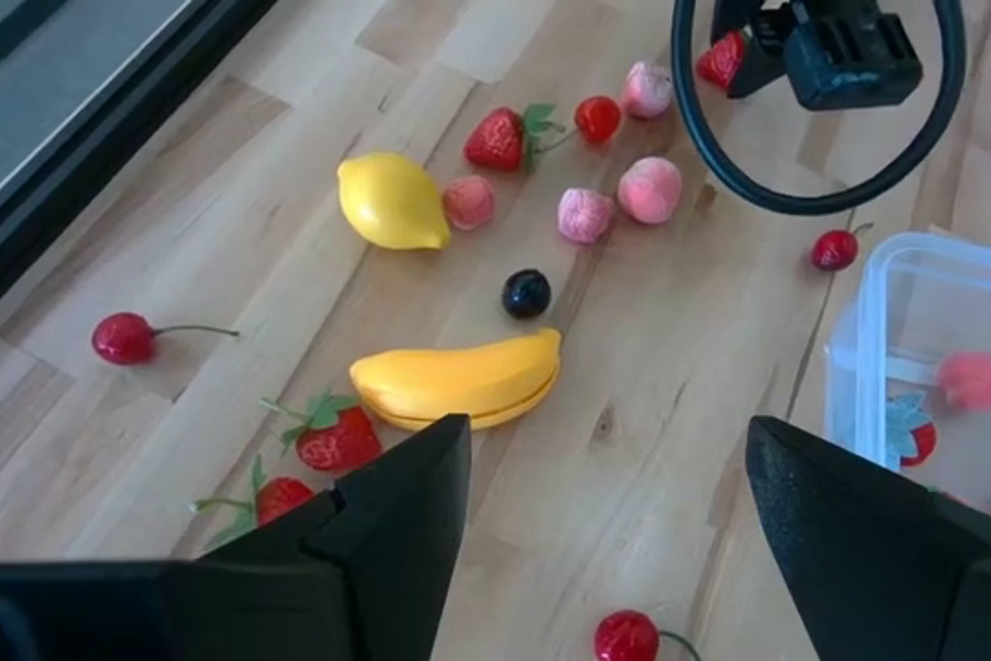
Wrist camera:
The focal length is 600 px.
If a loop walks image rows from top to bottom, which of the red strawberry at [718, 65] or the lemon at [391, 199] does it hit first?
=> the red strawberry
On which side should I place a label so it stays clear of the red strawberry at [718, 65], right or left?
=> left
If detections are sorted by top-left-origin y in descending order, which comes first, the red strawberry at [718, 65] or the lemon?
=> the lemon
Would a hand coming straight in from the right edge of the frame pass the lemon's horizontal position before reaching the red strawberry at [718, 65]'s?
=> no
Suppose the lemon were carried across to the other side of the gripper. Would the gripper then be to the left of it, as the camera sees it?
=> yes
